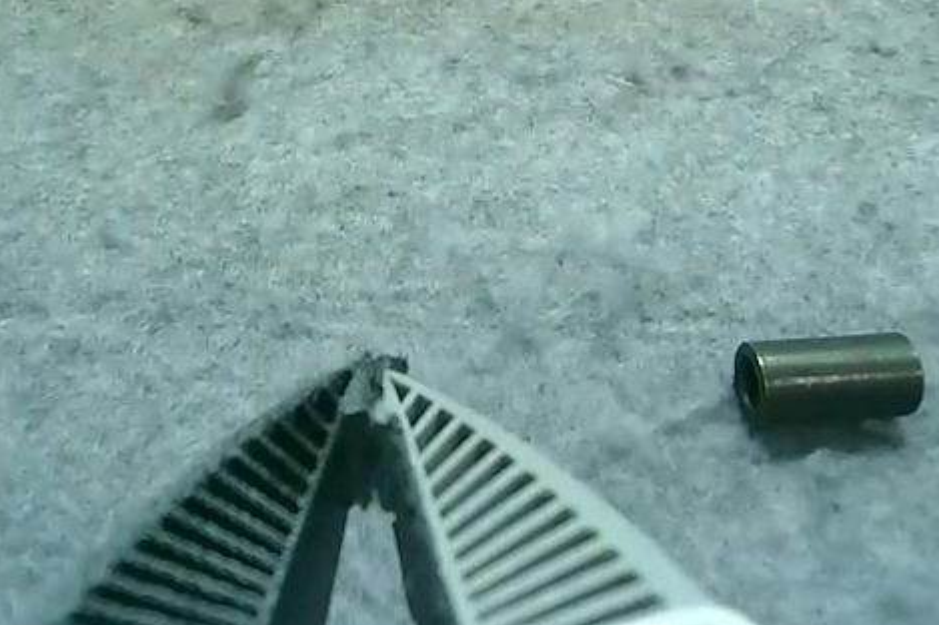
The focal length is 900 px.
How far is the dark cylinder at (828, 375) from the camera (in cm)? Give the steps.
Real span ≈ 1.7 cm
Endpoints: (826, 338), (832, 420)
Span in pixels = sqrt((832 - 826)^2 + (420 - 338)^2) = 82 px
Depth = focal length * real span / span in pixels = 900 * 1.7 / 82 = 18.7 cm
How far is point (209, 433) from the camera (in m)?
0.207
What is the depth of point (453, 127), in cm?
26.0
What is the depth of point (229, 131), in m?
0.264
